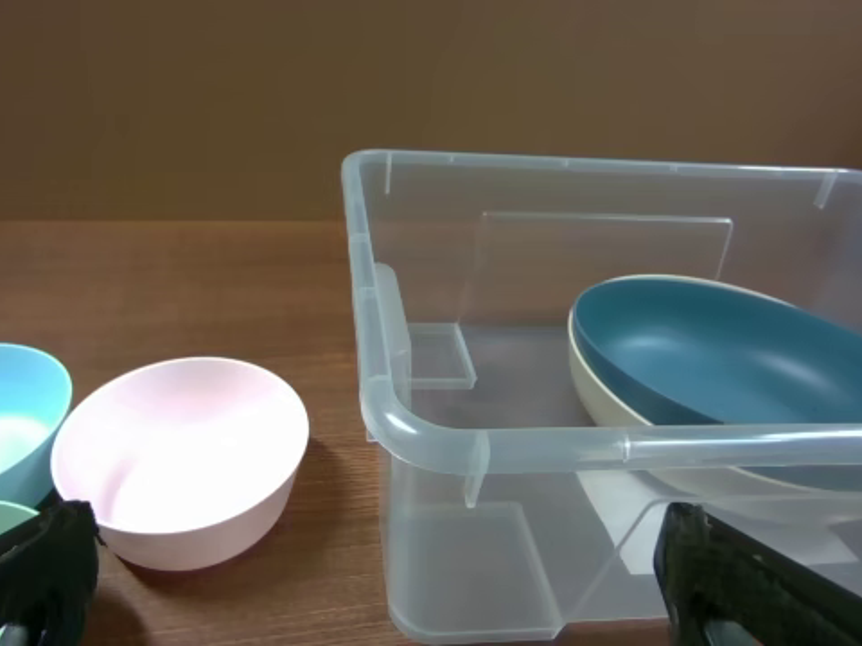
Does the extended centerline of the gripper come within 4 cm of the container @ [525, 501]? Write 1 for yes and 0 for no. 0
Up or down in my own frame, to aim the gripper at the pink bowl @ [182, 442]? Down.
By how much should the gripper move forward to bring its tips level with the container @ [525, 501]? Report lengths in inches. 2.9 in.
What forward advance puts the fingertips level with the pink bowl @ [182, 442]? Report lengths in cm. 19.6 cm.
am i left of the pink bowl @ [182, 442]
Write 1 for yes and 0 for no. 0
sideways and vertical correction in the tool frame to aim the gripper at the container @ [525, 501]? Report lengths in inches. Right 1.9 in, down 2.4 in.
